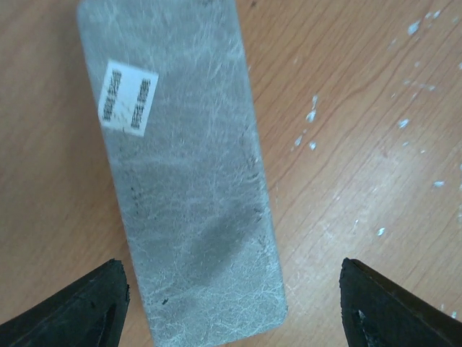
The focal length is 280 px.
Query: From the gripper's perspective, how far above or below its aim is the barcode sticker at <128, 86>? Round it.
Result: 2 inches up
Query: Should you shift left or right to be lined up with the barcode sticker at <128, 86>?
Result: left
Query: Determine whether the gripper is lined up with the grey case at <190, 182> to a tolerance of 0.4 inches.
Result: no
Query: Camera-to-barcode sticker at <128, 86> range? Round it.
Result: 4 inches
